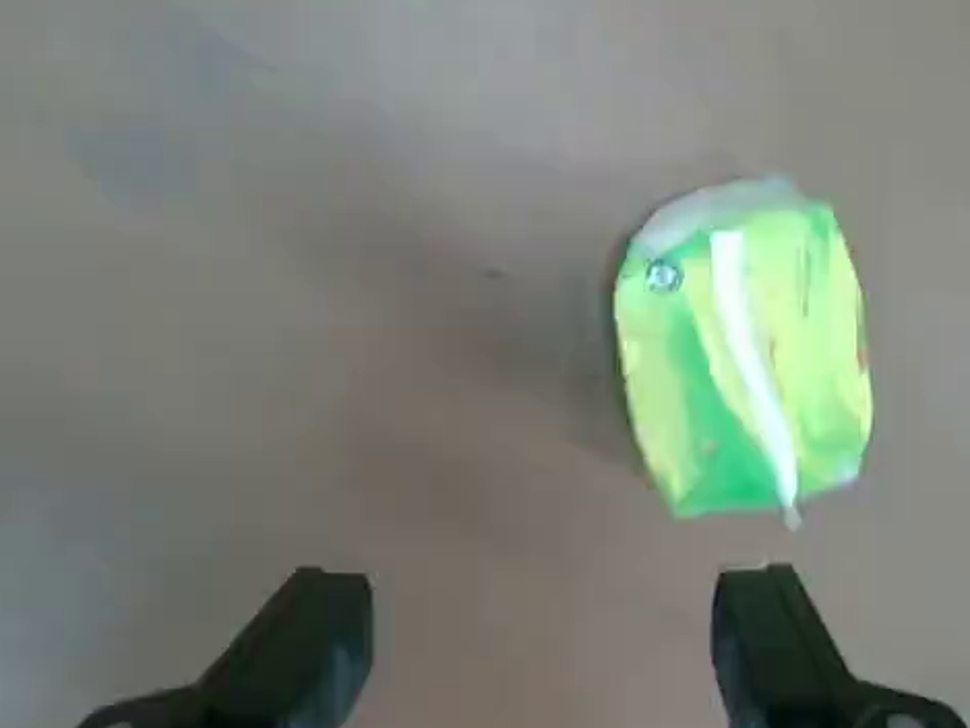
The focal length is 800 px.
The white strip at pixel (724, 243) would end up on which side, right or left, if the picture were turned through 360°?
Right
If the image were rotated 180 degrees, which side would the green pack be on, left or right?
Left
